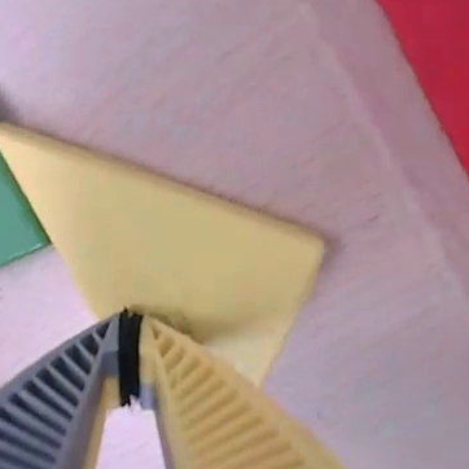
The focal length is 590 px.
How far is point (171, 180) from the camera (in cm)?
12.0
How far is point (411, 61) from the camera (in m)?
0.105
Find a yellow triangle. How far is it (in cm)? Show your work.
Position in the image: (152, 245)
Endpoints: (28, 200), (296, 313)
Apparent size = sqrt((296 - 28)^2 + (313 - 200)^2) = 291 px
Physical size ≈ 6.1 cm
Depth = focal length * physical size / apparent size = 590 * 6.1 / 291 = 12.4 cm
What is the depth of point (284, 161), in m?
0.114
